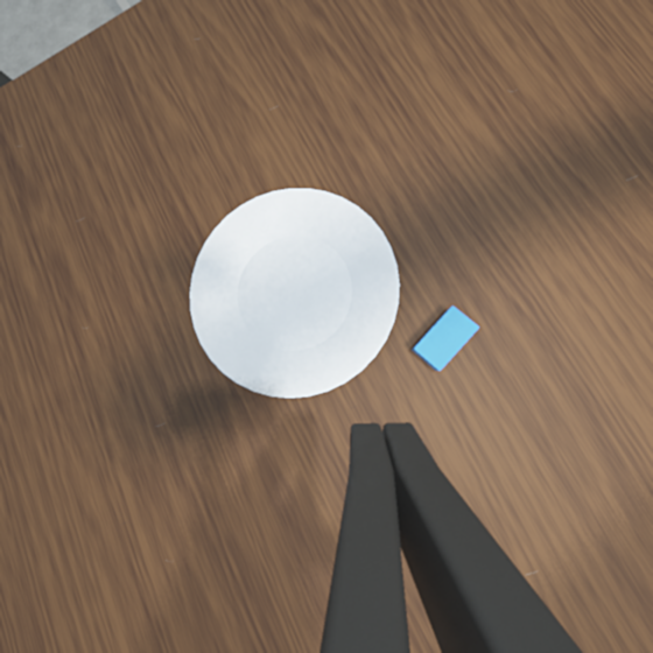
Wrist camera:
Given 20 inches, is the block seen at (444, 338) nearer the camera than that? yes
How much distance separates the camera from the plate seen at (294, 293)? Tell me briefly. Maybe 13.2 inches.
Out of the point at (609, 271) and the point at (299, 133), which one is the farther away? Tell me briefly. The farther one is the point at (299, 133).
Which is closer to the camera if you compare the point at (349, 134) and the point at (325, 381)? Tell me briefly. Should be the point at (325, 381).
